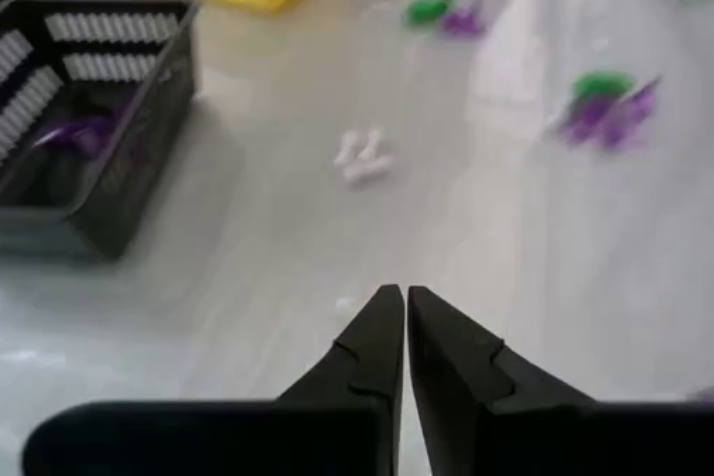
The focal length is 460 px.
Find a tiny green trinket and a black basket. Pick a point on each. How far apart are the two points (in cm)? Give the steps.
Tiny green trinket: pixel (430, 7), depth: about 31.4 cm
Black basket: pixel (62, 58), depth: about 27.3 cm
Offset across the image: about 23.2 cm
Depth offset = 31.4 - 27.3 = 4.1 cm
Distance = sqrt(offset across the image^2 + depth offset^2) = sqrt(23.2^2 + 4.1^2) = 23.6 cm
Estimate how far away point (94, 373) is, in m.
0.180
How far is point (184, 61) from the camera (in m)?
0.240
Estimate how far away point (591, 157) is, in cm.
23.9
